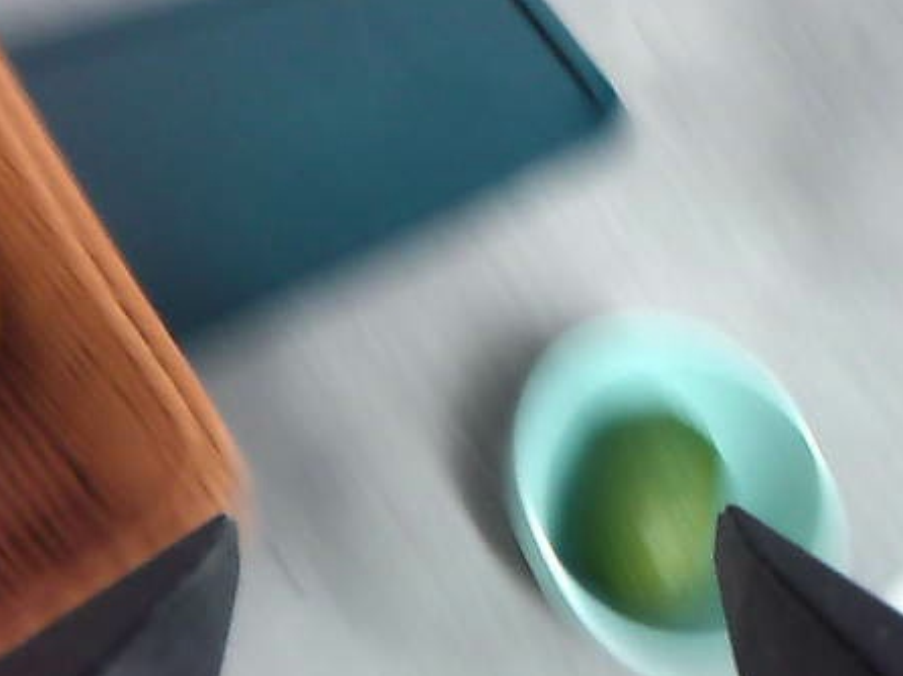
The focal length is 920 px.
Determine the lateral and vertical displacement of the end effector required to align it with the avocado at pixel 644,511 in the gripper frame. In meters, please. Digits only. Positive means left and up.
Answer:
[-0.055, -0.102]
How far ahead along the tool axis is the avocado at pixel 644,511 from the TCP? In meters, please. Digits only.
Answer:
0.167
